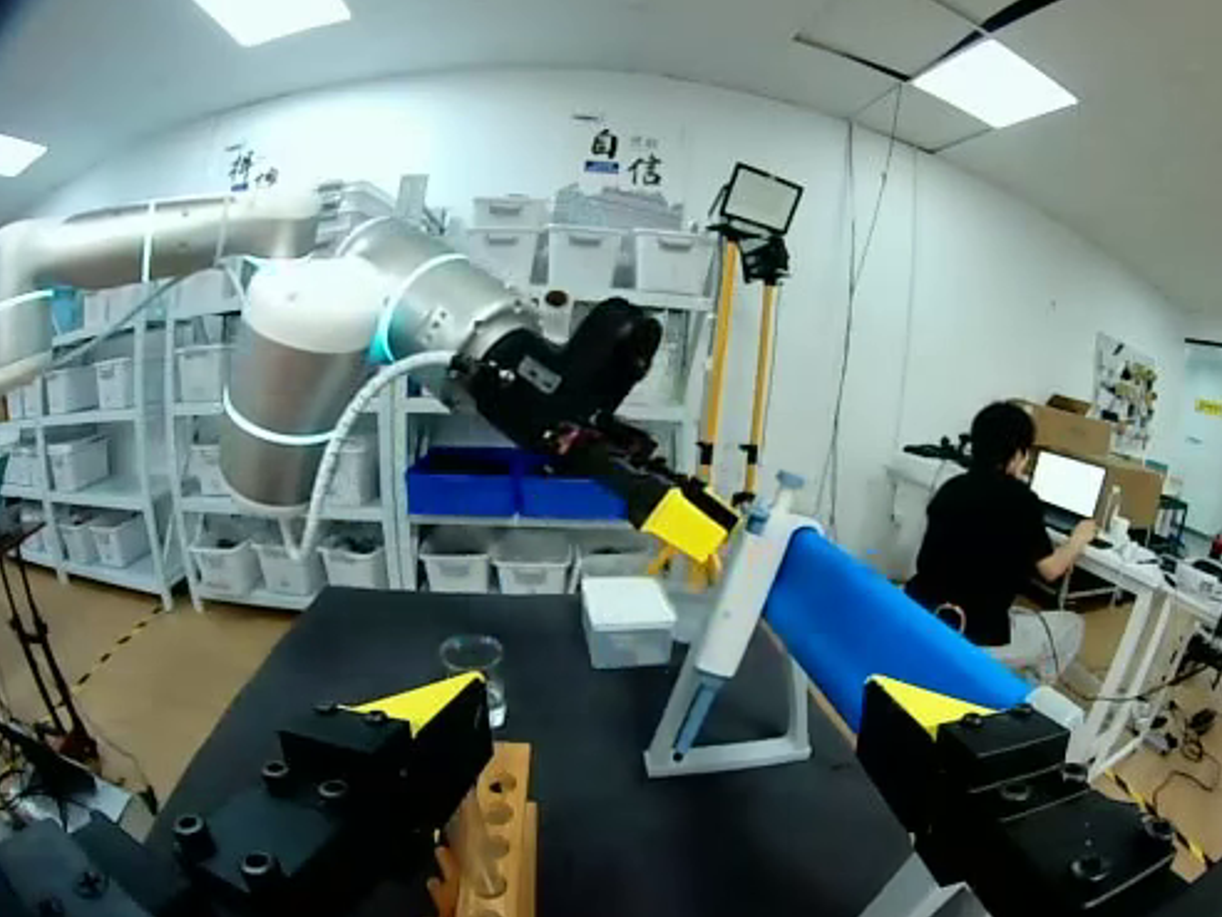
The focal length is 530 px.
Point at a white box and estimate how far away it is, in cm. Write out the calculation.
Position in the image: (629, 620)
Opposite edges: (582, 622), (676, 622)
Apparent span = 676 − 582 = 94 px
Physical span ≈ 11.3 cm
Depth = focal length × physical span / apparent span = 530 × 11.3 / 94 = 63.7 cm
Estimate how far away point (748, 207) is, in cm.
156.8
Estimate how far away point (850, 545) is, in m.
2.870
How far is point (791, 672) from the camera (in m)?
0.446
